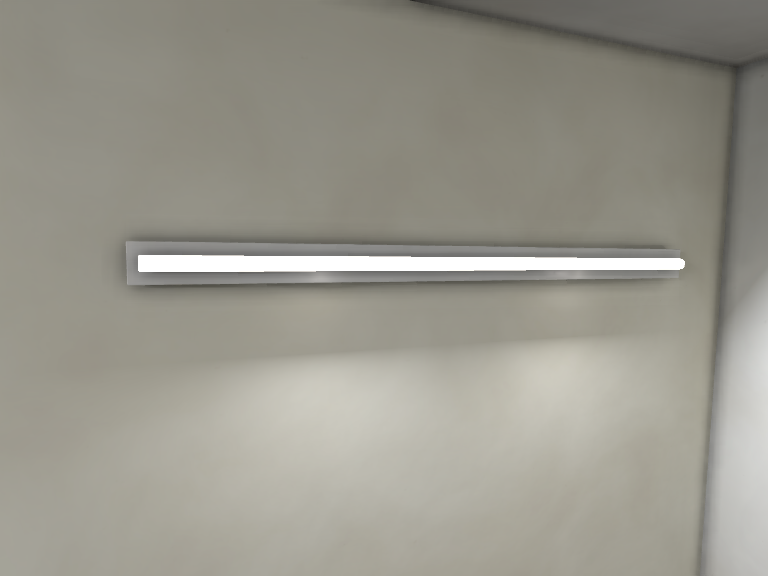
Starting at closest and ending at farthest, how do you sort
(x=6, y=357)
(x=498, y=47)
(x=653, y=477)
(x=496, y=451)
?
(x=6, y=357)
(x=498, y=47)
(x=496, y=451)
(x=653, y=477)

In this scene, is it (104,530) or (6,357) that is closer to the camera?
(6,357)

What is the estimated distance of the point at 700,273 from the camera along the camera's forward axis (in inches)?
48.49

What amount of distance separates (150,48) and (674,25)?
3.353 ft

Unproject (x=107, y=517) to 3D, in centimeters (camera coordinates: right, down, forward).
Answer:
(-46.6, 38.7, 79.8)

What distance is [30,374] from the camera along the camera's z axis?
0.74 m

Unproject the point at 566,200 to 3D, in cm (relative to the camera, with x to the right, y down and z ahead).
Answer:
(41.1, -19.7, 106.7)

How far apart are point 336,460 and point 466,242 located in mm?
512

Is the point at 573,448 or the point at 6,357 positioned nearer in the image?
the point at 6,357

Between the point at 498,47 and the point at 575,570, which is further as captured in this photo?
the point at 575,570

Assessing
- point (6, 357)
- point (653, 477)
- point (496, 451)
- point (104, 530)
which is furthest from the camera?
point (653, 477)

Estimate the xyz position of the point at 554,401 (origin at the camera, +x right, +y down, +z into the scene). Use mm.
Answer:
(397, 264, 1103)

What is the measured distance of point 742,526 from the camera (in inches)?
48.04

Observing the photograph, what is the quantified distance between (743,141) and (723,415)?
0.71 metres

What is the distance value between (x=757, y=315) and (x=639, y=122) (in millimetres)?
566

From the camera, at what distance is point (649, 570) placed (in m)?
1.26

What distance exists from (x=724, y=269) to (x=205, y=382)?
1.30m

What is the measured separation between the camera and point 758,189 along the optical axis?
3.842 feet

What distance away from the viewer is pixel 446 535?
3.385 feet

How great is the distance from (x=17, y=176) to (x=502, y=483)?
108.4 cm

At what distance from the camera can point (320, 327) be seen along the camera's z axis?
2.942ft

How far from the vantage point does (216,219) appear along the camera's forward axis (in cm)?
81.8

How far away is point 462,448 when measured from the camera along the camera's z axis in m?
1.03
